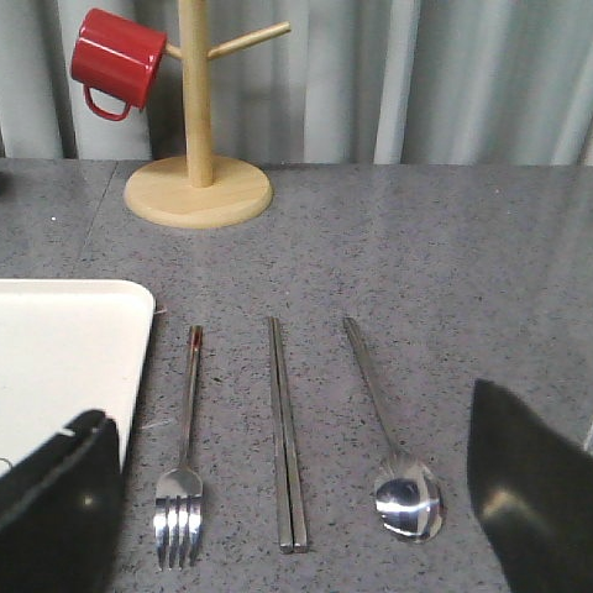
<question>Which way would a fan aimed from the fork at (179, 487) at the spoon at (409, 505) push the air, left or right as seen by the camera?</question>
<answer>right</answer>
<question>Suppose each object is pasted where the other one was. Is the fork at (179, 487) now to the right or left of the spoon at (409, 505)?</question>
<answer>right</answer>
